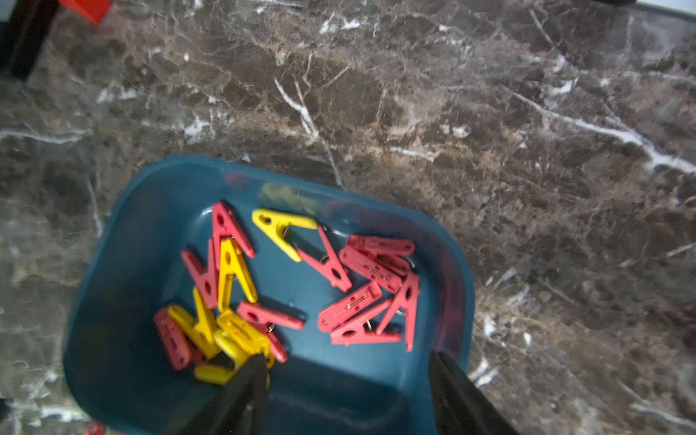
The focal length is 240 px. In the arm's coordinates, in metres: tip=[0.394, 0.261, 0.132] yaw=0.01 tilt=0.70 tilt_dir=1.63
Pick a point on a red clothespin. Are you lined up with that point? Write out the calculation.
Red clothespin: at (339, 311)
Spot straight below the gripper: (350, 324)
Gap right in the picture ~ -0.009 m
Gap up in the picture ~ 0.008 m
Picture right, in the arm's axes = (cos(yaw), sin(yaw)) = (cos(0.01), sin(0.01)) = (1.000, 0.010)
Picture up, in the arm's axes = (-sin(yaw), cos(yaw)) = (-0.010, 1.000)
Move = gap right * picture right + gap up * picture up = -0.009 * (1.000, 0.010) + 0.008 * (-0.010, 1.000) = (-0.009, 0.008) m
Target = tip + move = (0.394, 0.261) + (-0.009, 0.008) = (0.385, 0.269) m
Length of the move = sqrt((-0.009)**2 + 0.008**2) = 0.012 m
Lined up (within 0.02 m)? 0.012 < 0.02, so yes
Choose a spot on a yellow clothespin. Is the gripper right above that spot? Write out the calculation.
Yellow clothespin: at (272, 221)
Spot straight below the gripper: (350, 324)
Gap right in the picture ~ -0.070 m
Gap up in the picture ~ 0.080 m
Picture right, in the arm's axes = (cos(yaw), sin(yaw)) = (cos(0.01), sin(0.01)) = (1.000, 0.010)
Picture up, in the arm's axes = (-sin(yaw), cos(yaw)) = (-0.010, 1.000)
Move = gap right * picture right + gap up * picture up = -0.070 * (1.000, 0.010) + 0.080 * (-0.010, 1.000) = (-0.071, 0.079) m
Target = tip + move = (0.394, 0.261) + (-0.071, 0.079) = (0.323, 0.340) m
Length of the move = sqrt((-0.071)**2 + 0.079**2) = 0.106 m
Lined up (within 0.02 m)? 0.106 >= 0.02, so no
